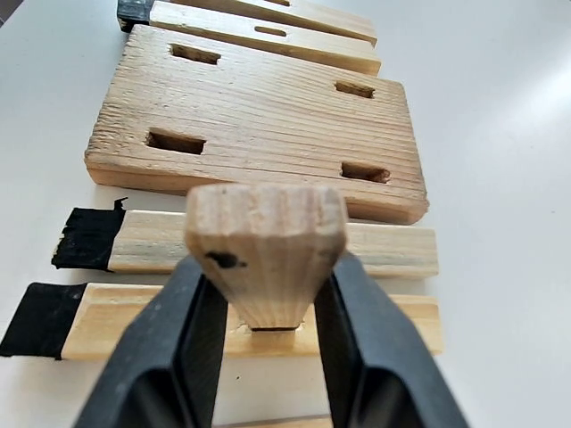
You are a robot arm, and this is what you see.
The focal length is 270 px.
What's the depth of the seat board @ x=260, y=117 in this frame?
=> I'd estimate 176 millimetres.
What's the depth of the crossbar @ x=266, y=251 in this frame?
=> I'd estimate 57 millimetres.
What's the depth of the spot at pixel x=280, y=86 in this frame?
=> I'd estimate 192 millimetres.
What's the depth of the spot at pixel x=334, y=130 in this frame?
=> I'd estimate 186 millimetres.
What's the depth of the spot at pixel x=135, y=168 in this frame?
=> I'd estimate 146 millimetres.
What's the depth of the spot at pixel x=410, y=155 in this frame?
=> I'd estimate 192 millimetres.
Which of these two is further from the camera: the spot at pixel x=48, y=326, the spot at pixel x=235, y=97?
=> The spot at pixel x=235, y=97, I'd say.
Along the viewing direction, how far away is the spot at pixel x=558, y=46?
=> Roughly 386 millimetres.
